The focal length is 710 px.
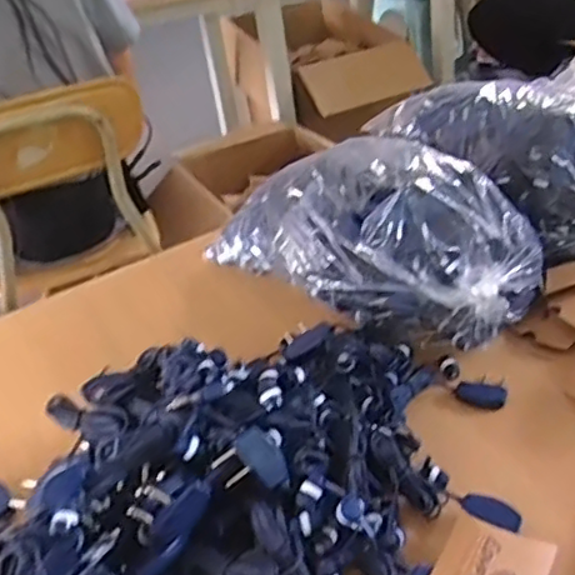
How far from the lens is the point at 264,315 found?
1.991ft

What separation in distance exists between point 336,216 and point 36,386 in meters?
0.266

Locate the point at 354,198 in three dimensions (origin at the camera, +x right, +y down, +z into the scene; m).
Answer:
(0.050, -0.067, 0.520)

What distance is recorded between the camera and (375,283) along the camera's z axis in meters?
0.505

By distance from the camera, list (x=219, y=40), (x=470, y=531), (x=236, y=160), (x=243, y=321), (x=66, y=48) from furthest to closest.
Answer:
(x=219, y=40) > (x=236, y=160) > (x=66, y=48) > (x=243, y=321) > (x=470, y=531)

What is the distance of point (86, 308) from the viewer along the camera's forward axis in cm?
65.3

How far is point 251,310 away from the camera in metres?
0.616

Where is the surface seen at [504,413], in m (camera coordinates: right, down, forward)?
(0.150, 0.087, 0.477)

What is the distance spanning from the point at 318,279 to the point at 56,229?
1.012m

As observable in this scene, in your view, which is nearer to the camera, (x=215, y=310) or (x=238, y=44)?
(x=215, y=310)

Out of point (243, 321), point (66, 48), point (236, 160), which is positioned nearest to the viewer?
point (243, 321)

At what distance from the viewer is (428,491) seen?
16.35 inches

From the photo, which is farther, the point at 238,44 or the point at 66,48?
the point at 238,44

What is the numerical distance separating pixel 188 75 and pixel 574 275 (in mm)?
2065

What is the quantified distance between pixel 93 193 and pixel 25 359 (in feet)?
2.849

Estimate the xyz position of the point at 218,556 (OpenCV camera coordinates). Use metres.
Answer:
(-0.035, 0.140, 0.388)

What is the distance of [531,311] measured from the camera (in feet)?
1.765

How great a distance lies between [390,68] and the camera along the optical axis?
6.538ft

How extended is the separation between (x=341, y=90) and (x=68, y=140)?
0.911 meters

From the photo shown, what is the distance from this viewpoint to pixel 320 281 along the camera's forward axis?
53.2 centimetres

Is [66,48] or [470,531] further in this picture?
[66,48]

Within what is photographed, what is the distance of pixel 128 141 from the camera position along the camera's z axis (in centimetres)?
131.1

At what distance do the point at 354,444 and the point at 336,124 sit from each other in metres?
1.605
